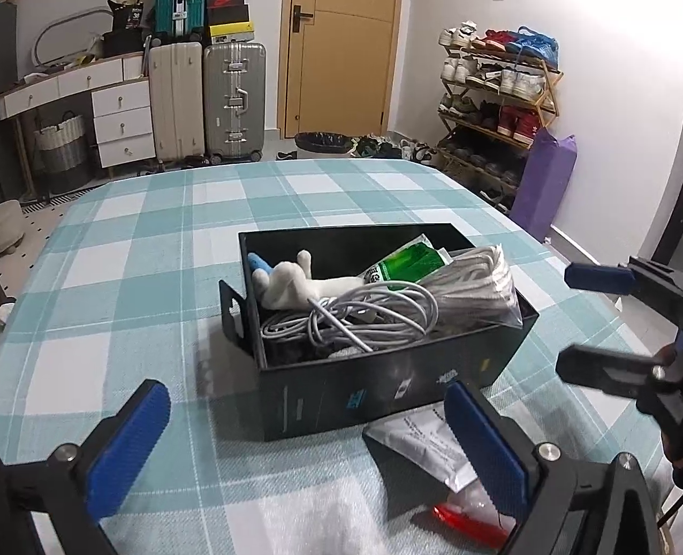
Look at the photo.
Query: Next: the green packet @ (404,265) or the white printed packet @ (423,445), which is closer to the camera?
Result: white printed packet
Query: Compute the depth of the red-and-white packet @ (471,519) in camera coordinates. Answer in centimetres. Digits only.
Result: 13.1
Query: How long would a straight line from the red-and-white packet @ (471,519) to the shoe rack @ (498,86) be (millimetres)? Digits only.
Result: 1675
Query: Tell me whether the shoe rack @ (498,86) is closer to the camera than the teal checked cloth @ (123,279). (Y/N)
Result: N
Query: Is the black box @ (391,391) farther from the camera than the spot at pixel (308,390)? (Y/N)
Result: Y
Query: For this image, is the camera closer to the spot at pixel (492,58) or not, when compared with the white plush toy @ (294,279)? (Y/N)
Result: N
